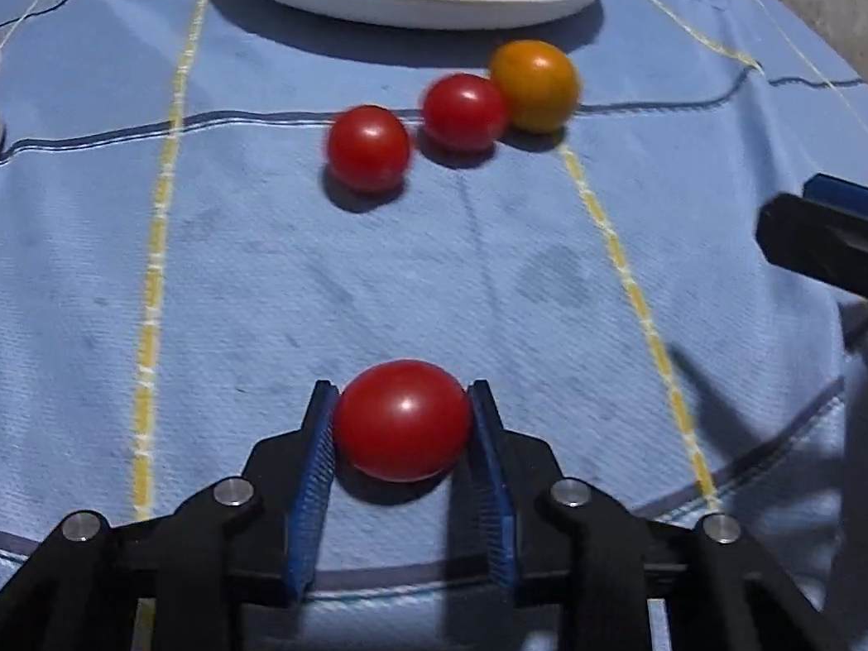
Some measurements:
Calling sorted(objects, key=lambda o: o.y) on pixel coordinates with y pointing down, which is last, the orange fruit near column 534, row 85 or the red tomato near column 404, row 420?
the red tomato
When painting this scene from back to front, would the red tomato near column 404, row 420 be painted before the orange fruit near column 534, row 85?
no
